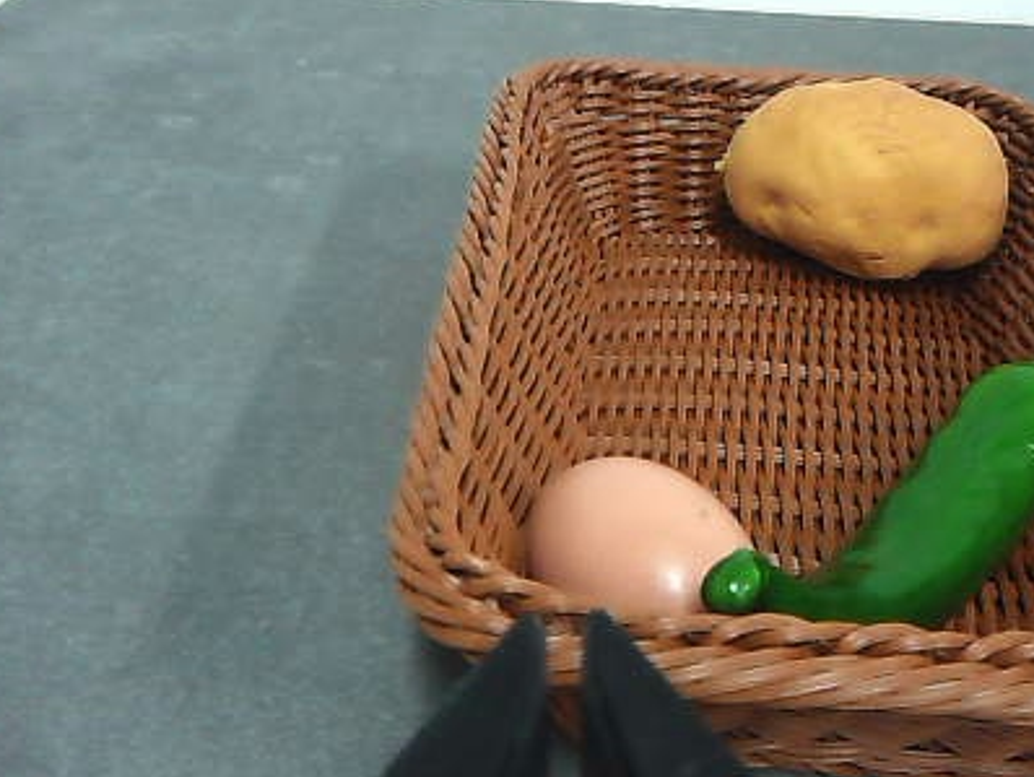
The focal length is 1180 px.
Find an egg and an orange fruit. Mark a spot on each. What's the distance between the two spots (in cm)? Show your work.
Egg: pixel (632, 534), depth ≈ 24.1 cm
Orange fruit: pixel (863, 178), depth ≈ 37.1 cm
Gap across the image ≈ 12.3 cm
Depth gap = 37.1 - 24.1 = 13.0 cm
Total distance = √(gap across the image² + depth gap²) = √(12.3² + 13.0²) = 17.9 cm
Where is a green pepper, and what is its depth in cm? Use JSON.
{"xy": [939, 510], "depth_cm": 27.0}
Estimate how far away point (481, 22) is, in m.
0.661
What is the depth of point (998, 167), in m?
0.385
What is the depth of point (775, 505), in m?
0.307
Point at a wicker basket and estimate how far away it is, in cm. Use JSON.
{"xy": [494, 310], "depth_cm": 28.4}
